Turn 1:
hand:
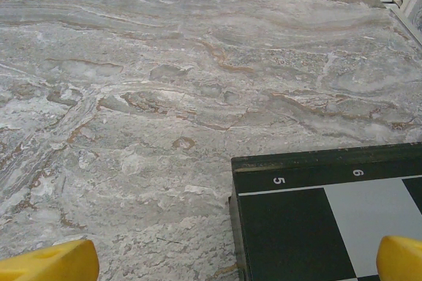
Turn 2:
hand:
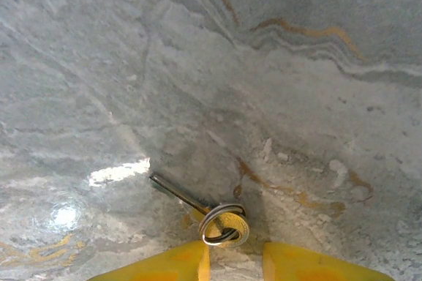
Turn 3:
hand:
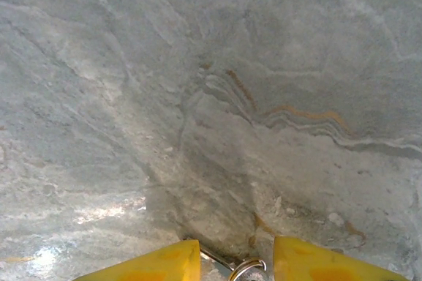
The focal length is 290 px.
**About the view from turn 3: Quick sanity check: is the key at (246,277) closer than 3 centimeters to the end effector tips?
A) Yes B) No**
A

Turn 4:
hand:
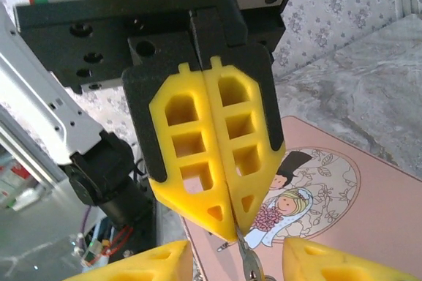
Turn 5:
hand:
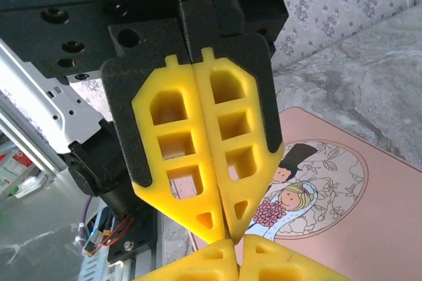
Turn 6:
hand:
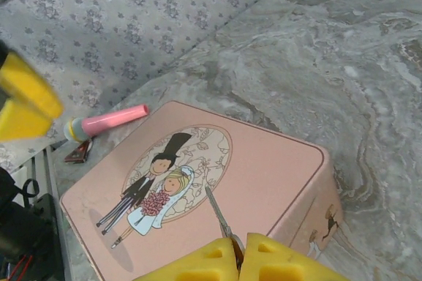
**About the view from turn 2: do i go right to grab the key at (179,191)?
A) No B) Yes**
A

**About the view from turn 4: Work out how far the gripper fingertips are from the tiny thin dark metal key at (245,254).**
0.4 centimeters

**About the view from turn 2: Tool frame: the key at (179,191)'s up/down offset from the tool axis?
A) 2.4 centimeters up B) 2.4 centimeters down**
A

